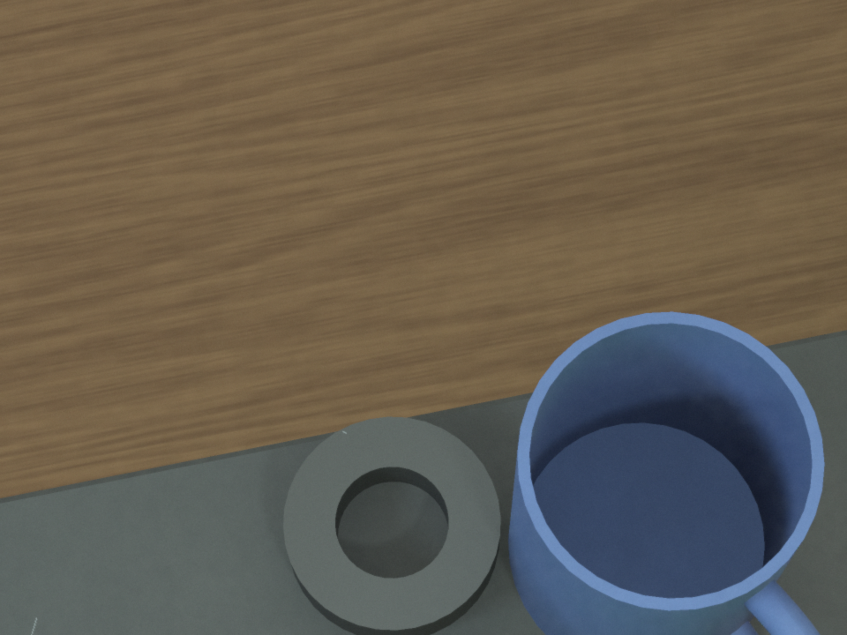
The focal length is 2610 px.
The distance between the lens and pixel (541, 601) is 0.7 m.
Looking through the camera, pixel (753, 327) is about 1.6 m away.
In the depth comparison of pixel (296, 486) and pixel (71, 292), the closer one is pixel (296, 486).
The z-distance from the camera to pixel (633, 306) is 1.6 m.
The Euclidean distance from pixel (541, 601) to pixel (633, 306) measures 0.9 m.
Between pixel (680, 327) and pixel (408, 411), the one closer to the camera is pixel (680, 327).
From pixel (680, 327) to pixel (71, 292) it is 1.0 m.
